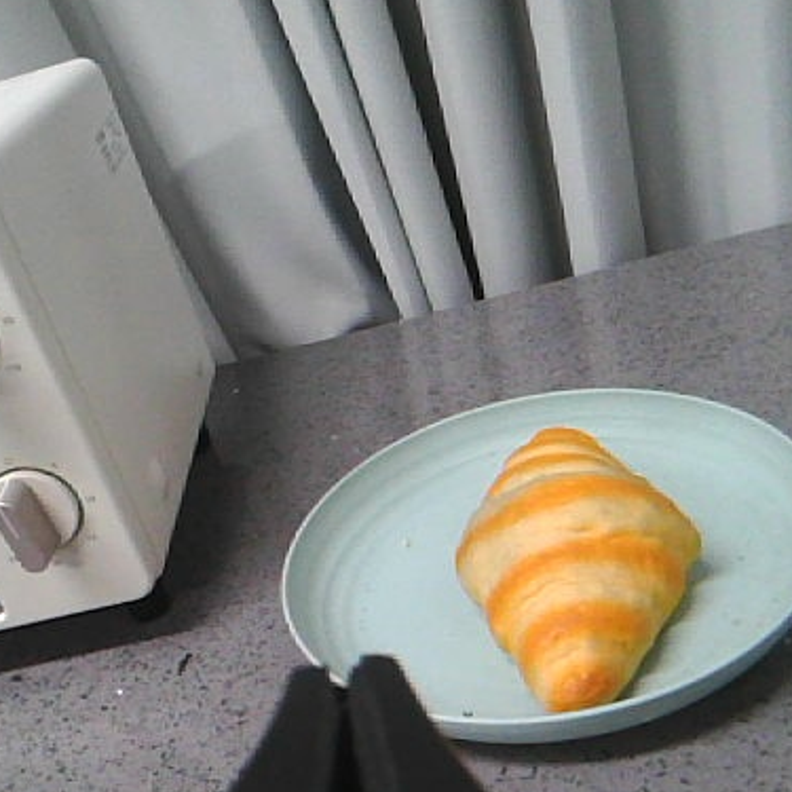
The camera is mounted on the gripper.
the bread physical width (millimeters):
78
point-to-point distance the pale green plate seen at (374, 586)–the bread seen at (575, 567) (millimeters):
108
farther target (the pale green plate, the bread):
pale green plate
